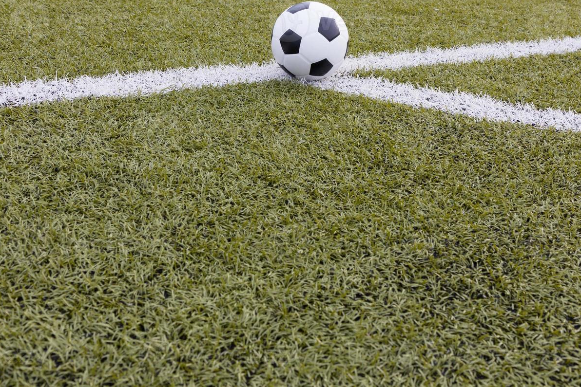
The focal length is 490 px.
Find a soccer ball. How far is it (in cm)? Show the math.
Position in the image: (310, 41)
Endpoints: (305, 2), (314, 80)
Size in the image = √((314 - 305)² + (80 - 2)²) = 79 px
Physical size ≈ 22.0 cm
Distance = focal length × physical size / size in the image = 490 × 22.0 / 79 = 136.5 cm
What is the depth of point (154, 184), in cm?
106.1
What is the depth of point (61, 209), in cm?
99.5
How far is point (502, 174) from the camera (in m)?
1.133
